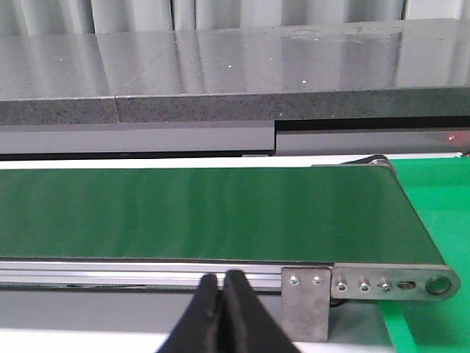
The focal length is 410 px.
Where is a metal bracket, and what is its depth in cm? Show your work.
Position in the image: (305, 285)
Edges: (283, 304), (329, 304)
Size in the image = 329 − 283 = 46 px
Real size ≈ 3.2 cm
Distance from the camera = focal length × real size / size in the image = 410 × 3.2 / 46 = 28.5 cm
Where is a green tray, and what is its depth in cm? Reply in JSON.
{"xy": [444, 340], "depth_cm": 30.1}
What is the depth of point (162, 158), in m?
0.620
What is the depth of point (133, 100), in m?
0.567
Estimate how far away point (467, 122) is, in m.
0.561
